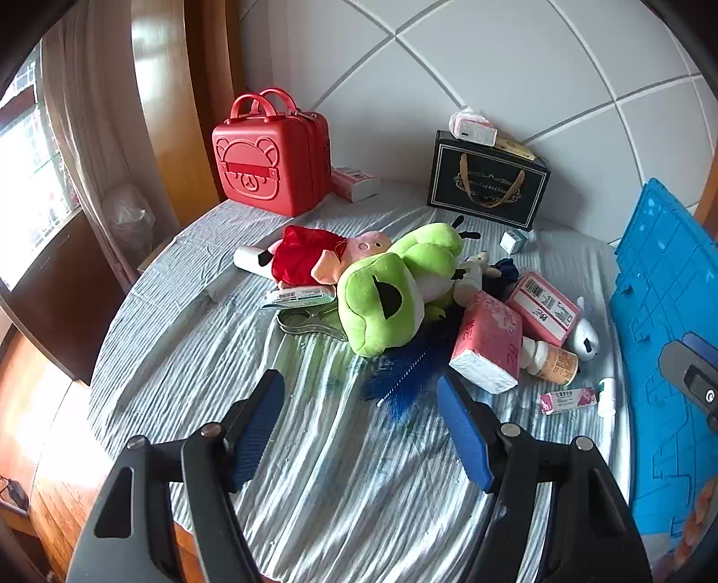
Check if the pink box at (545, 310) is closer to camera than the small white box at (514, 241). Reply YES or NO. YES.
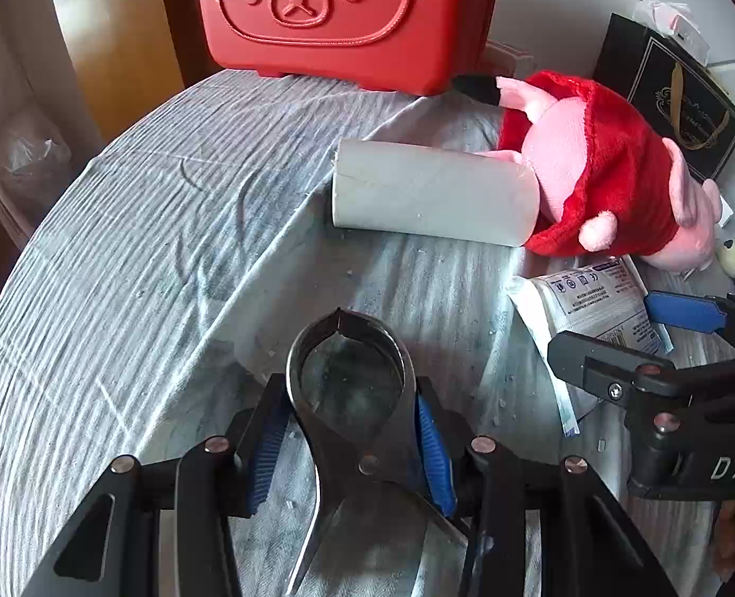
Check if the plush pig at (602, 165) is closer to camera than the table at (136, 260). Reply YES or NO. YES.
